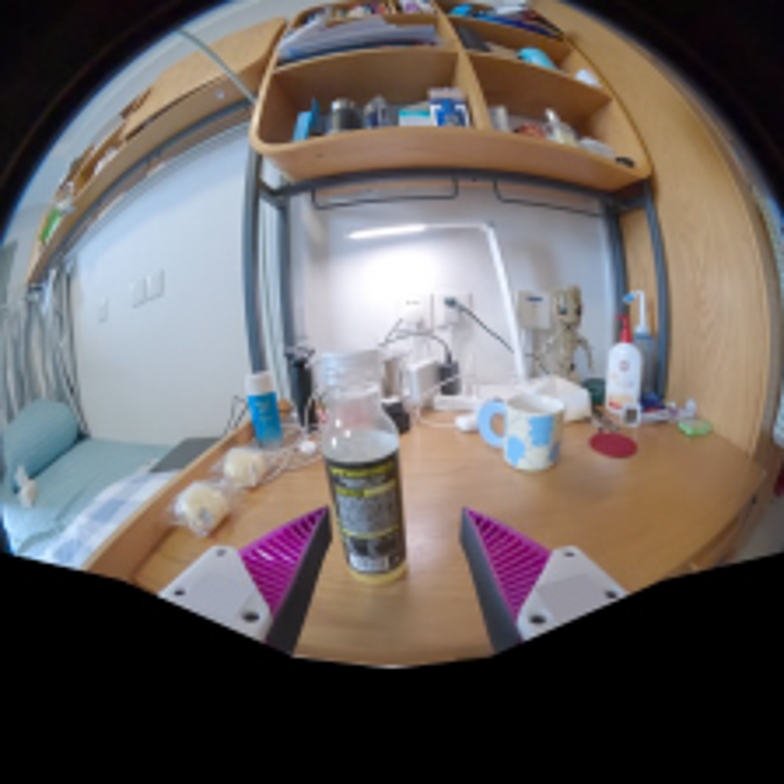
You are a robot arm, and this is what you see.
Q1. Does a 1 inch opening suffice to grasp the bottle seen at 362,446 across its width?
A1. nope

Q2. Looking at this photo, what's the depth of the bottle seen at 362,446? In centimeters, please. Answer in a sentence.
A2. From the viewpoint of this photo, the bottle seen at 362,446 is 18.1 centimeters away.

